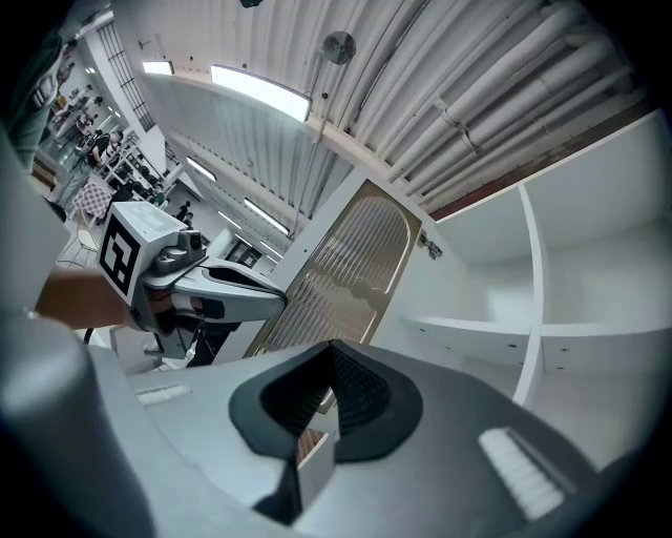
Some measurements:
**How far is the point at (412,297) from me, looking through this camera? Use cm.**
About 37.8 cm from the camera.

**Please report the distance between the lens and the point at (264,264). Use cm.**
Maybe 437.6 cm.

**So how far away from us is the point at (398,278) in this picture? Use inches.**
About 15.0 in from the camera.

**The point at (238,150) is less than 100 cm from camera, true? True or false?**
False.

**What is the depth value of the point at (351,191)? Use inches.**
The point at (351,191) sits about 15.5 in away.

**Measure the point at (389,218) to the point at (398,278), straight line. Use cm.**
My estimate is 16.5 cm.

